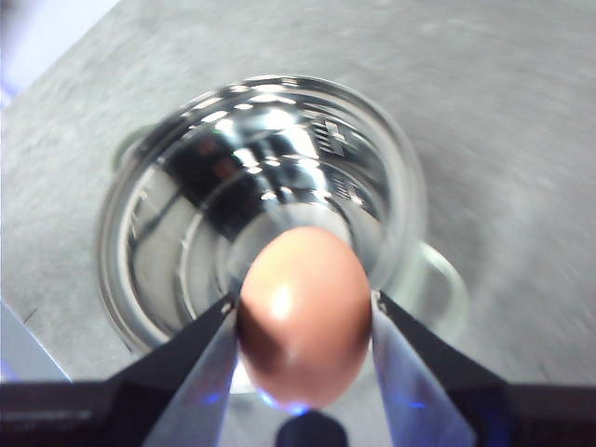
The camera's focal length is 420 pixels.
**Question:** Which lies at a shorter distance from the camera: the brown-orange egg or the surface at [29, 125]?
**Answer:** The nearer one is the brown-orange egg.

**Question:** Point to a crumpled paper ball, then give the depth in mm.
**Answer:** I don't see any crumpled paper ball in this image.

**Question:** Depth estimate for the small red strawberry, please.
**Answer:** This photo doesn't show any small red strawberry.

